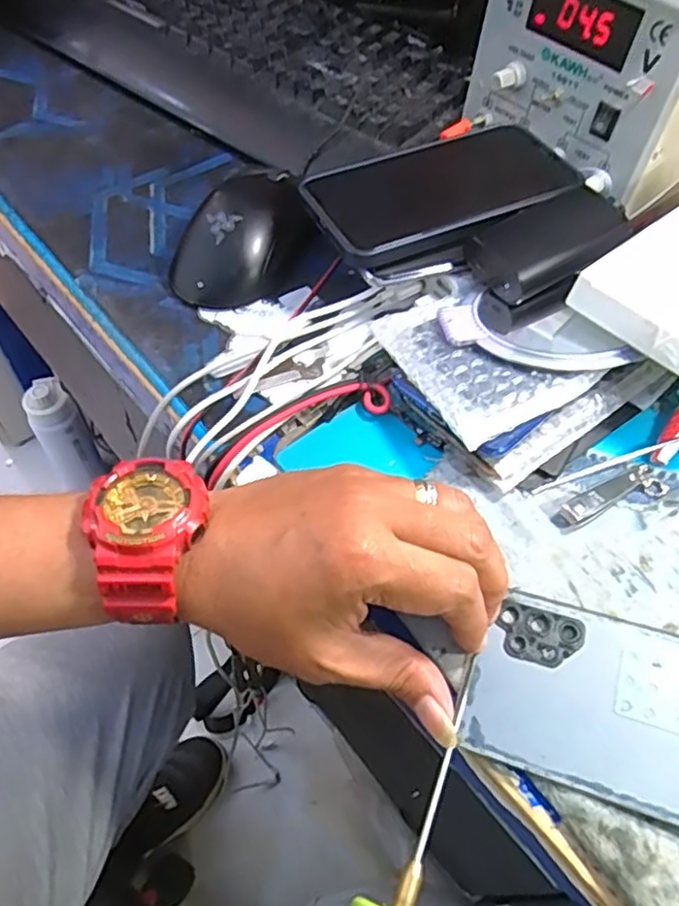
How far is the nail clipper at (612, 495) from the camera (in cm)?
32.3
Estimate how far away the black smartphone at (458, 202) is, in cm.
38.6
